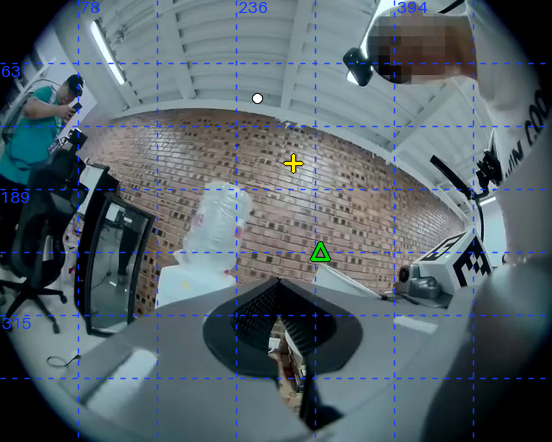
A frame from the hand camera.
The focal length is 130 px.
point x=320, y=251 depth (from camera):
0.918 m
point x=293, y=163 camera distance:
1.085 m
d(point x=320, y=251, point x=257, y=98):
1.983 m
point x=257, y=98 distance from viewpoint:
1.362 m
